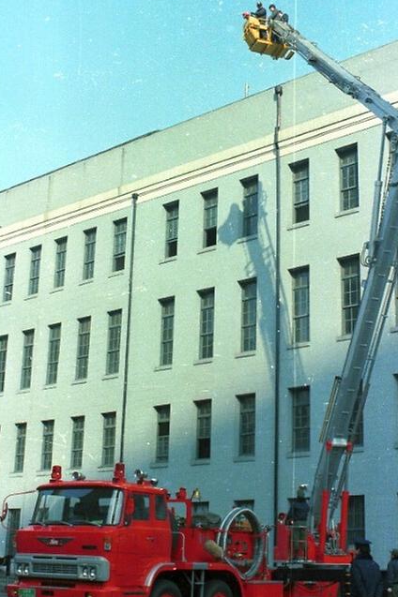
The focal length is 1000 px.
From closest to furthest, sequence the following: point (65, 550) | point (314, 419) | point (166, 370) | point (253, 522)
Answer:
point (65, 550), point (253, 522), point (314, 419), point (166, 370)

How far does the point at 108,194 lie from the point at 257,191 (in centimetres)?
877

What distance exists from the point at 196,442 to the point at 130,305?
672 cm

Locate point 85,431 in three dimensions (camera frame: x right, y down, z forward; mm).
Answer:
(-4468, 5266, 39700)

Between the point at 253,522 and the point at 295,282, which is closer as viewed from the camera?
the point at 253,522

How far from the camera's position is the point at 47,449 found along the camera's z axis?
41675 millimetres

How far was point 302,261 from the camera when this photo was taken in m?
32.9

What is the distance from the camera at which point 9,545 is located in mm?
40649

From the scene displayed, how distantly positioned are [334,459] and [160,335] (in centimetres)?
1770

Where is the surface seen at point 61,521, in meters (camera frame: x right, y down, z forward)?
(-2.29, 3.72, 16.75)

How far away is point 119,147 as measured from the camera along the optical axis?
42.0 metres

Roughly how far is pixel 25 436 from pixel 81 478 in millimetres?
26125

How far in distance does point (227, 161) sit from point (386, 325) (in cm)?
995

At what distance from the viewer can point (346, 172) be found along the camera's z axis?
32.6 metres

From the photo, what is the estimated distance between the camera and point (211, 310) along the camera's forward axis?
3607 cm

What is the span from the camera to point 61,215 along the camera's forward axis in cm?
4414

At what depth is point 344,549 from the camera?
2019 centimetres

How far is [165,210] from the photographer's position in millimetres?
39167

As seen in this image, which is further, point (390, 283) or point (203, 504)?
point (203, 504)

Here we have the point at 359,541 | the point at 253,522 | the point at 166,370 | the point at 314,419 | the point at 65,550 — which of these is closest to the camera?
the point at 359,541

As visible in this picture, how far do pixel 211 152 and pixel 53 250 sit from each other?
410 inches

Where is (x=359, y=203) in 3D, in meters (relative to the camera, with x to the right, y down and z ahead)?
(5.06, -2.98, 31.38)

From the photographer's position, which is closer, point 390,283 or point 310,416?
point 390,283
